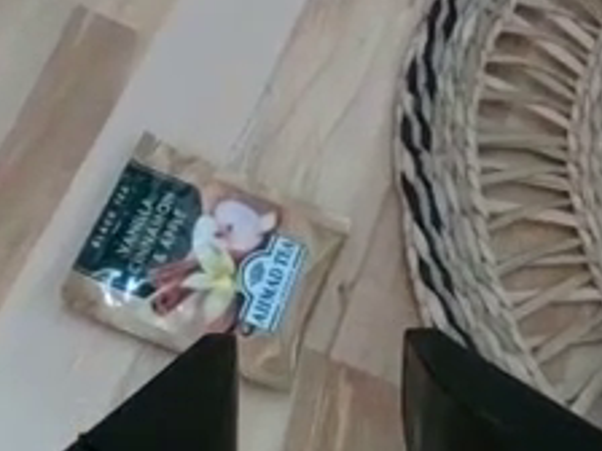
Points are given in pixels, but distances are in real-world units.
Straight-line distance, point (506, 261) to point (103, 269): 12.9 cm.
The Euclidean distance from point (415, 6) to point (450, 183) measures 7.6 cm.
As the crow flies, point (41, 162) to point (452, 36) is 15.5 cm.
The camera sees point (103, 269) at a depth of 25.5 cm.
